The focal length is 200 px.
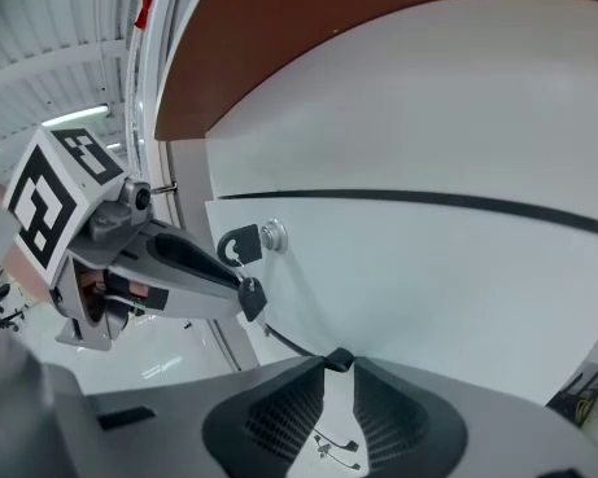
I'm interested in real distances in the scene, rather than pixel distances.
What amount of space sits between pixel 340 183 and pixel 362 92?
4.3 cm

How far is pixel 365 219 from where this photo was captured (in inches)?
3.65

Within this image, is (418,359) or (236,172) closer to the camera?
(418,359)

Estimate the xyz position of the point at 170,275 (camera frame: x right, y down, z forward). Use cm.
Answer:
(-9.0, 2.3, 12.9)

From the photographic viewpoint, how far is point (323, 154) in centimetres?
10.1

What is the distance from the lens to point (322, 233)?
11.6cm

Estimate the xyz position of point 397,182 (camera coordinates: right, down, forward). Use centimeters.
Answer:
(4.0, -2.5, 7.4)

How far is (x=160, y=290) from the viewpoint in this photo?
0.389 feet

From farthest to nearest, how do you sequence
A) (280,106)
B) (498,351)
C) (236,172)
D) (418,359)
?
(236,172)
(280,106)
(418,359)
(498,351)

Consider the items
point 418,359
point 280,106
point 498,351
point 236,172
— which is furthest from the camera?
point 236,172

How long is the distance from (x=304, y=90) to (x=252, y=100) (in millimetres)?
59

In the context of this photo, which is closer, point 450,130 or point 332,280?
point 450,130

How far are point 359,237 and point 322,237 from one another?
0.026m

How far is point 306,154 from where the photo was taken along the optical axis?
0.362 ft

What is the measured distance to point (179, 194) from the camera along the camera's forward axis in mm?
461

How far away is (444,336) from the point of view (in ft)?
0.227

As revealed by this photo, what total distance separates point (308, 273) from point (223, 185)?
0.148m

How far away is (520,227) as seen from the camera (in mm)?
41

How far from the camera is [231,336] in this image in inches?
23.21

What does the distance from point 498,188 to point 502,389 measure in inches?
3.74

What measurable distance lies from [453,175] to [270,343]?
0.258m

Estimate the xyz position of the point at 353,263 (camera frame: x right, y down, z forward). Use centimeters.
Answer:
(2.9, 1.3, 10.3)
